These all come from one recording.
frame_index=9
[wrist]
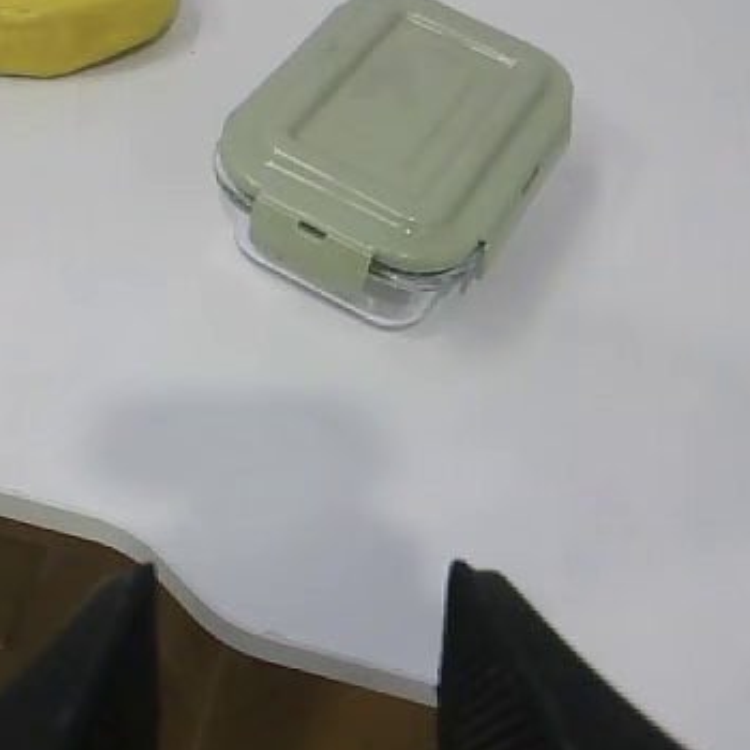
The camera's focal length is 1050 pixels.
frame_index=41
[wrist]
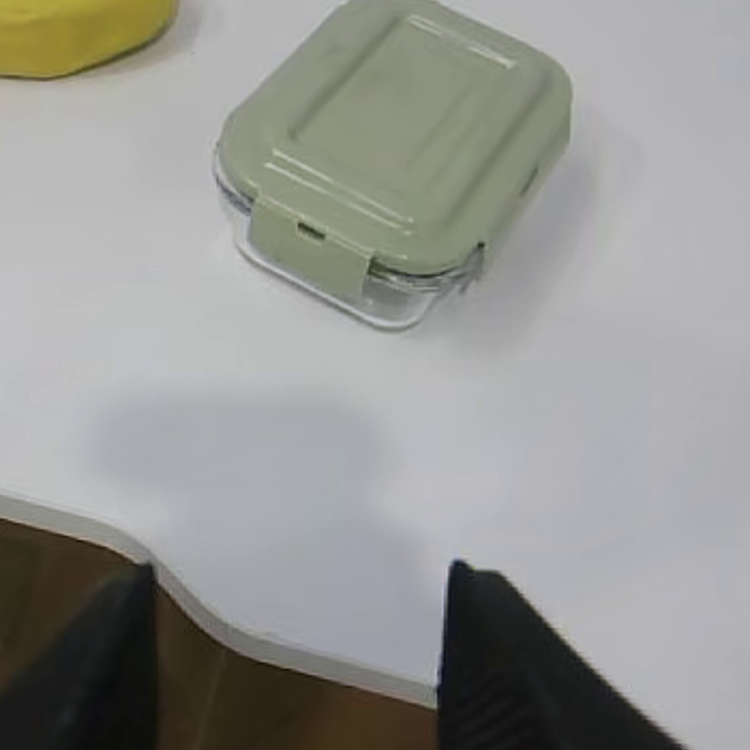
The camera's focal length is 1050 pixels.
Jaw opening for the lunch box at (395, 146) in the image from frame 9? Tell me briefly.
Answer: Best guess: 10.9 cm.
